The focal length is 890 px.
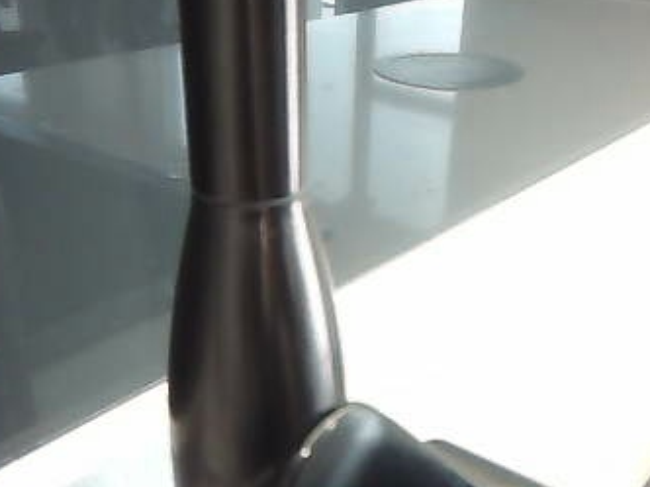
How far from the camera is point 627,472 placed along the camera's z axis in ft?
1.05

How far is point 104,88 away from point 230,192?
3.60 inches

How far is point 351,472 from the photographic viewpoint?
0.523 feet

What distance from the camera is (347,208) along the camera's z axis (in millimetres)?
358

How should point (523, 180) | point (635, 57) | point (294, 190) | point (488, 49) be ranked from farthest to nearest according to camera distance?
point (635, 57) > point (523, 180) > point (488, 49) > point (294, 190)

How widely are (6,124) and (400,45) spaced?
6.86 inches

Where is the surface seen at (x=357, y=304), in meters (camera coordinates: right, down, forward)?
(0.013, 0.025, 0.360)

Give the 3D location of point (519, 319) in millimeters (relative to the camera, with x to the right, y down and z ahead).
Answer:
(97, 38, 436)

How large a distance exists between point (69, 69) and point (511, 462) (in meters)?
0.21

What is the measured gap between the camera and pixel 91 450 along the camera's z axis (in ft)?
0.83

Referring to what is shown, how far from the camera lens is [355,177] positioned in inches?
14.04

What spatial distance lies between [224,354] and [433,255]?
224 mm

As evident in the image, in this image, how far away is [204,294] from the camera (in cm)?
18.3

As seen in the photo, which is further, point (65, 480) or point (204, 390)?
point (65, 480)

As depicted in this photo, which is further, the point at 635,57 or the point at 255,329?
the point at 635,57

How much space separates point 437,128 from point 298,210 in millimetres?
222

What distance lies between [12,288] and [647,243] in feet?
1.31

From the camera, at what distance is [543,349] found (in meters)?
0.41

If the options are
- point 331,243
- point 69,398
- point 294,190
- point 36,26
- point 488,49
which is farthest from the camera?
point 488,49

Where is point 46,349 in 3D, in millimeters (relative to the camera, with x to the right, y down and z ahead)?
(-78, 30, 256)

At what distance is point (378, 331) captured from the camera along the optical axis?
37.1 centimetres

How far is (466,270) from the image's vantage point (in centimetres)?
41.0

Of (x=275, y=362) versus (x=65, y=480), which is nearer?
(x=275, y=362)
